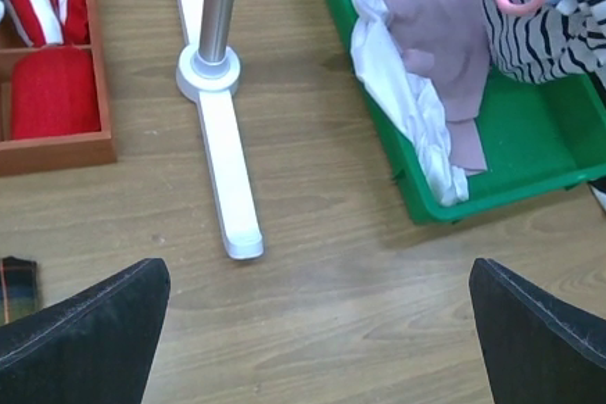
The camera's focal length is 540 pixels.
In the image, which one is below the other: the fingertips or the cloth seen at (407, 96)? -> the fingertips
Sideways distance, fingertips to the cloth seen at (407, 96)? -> 6.6 cm right
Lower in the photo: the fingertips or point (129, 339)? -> point (129, 339)
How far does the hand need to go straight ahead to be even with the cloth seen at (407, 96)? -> 30.7 cm
